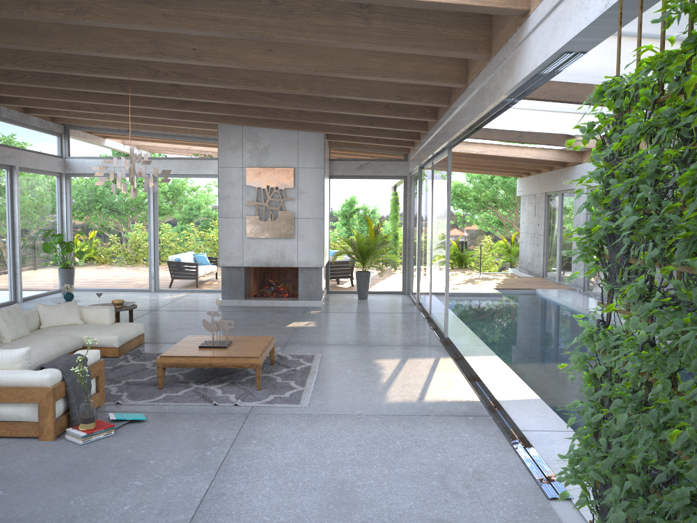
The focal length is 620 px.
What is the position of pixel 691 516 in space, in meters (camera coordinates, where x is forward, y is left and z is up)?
(2.06, -1.15, -0.85)

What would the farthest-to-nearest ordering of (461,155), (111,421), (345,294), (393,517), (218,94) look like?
(461,155) → (345,294) → (218,94) → (111,421) → (393,517)

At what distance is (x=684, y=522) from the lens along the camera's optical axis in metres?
2.07

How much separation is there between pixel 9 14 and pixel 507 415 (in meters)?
5.56

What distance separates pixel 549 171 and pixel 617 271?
15551 millimetres

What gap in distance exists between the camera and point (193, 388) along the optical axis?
6.21m

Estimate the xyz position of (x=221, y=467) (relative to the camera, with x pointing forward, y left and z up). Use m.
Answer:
(4.30, 0.88, -1.44)

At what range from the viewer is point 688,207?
2.06 m

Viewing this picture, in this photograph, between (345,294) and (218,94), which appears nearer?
(218,94)

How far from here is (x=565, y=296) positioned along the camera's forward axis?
13.8 meters

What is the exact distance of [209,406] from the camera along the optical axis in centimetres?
568

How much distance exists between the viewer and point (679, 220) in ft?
6.99

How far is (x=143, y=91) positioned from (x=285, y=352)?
426 cm

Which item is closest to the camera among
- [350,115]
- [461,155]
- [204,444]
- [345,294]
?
[204,444]

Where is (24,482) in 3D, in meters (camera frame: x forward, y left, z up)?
(4.04, 2.12, -1.44)

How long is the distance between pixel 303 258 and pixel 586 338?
9314mm

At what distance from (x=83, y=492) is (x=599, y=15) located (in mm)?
4026

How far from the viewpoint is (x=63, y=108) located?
11195 mm

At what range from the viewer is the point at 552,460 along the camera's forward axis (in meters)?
4.48

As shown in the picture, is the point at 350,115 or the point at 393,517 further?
the point at 350,115

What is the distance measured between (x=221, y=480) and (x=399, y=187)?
10.6 m

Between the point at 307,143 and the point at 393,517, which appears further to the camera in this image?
the point at 307,143

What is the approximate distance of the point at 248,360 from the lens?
6.14m
